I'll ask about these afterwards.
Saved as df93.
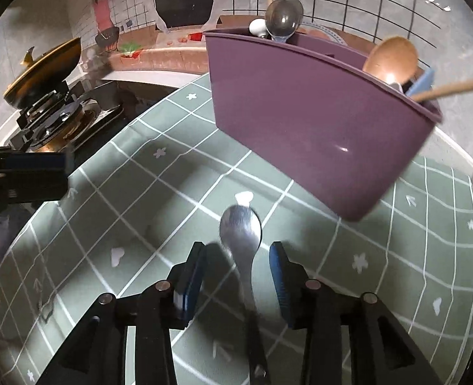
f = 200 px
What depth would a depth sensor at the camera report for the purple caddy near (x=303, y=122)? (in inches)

4.7

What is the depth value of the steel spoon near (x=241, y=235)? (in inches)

5.2

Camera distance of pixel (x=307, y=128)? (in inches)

4.7

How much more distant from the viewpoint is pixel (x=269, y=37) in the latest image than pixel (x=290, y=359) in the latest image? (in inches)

2.7

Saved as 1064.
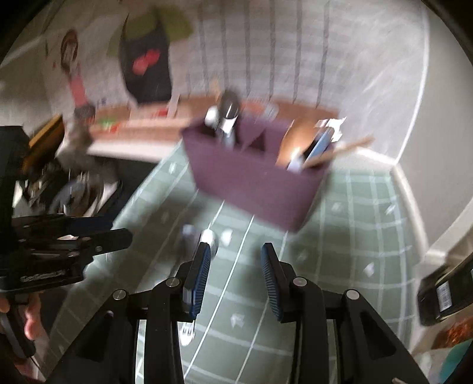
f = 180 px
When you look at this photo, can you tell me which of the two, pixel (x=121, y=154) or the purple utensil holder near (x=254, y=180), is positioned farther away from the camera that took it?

pixel (x=121, y=154)

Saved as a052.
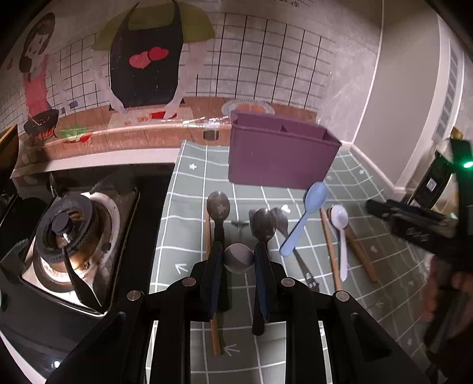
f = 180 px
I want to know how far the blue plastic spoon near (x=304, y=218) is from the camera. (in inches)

10.5

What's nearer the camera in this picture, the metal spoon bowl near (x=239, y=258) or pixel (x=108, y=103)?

metal spoon bowl near (x=239, y=258)

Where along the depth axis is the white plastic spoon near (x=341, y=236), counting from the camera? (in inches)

9.4

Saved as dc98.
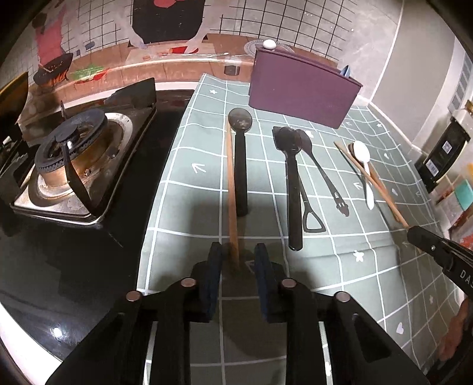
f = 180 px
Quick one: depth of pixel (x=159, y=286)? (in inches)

4.1

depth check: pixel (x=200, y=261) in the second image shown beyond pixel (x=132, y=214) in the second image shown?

no

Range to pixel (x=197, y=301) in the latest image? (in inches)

2.6

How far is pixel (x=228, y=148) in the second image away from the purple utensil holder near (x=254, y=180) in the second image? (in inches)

1.8

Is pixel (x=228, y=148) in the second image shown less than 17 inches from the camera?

yes

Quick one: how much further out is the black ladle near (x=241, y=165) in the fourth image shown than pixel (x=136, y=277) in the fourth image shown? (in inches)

3.2

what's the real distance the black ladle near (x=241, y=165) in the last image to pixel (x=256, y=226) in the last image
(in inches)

2.8

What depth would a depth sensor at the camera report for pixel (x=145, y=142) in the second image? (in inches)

16.8

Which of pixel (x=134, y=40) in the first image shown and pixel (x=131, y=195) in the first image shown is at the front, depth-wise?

pixel (x=131, y=195) in the first image shown

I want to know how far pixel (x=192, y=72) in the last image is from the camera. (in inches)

12.5

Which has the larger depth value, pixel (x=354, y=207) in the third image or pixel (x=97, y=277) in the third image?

pixel (x=354, y=207) in the third image

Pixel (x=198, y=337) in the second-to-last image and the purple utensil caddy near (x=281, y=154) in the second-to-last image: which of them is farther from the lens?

purple utensil caddy near (x=281, y=154) in the second-to-last image

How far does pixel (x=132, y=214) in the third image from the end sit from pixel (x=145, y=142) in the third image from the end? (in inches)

10.2

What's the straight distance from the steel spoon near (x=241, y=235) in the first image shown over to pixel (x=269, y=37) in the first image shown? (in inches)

7.3

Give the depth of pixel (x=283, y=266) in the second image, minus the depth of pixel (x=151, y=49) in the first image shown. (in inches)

-9.7

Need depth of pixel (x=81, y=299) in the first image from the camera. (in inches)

3.9

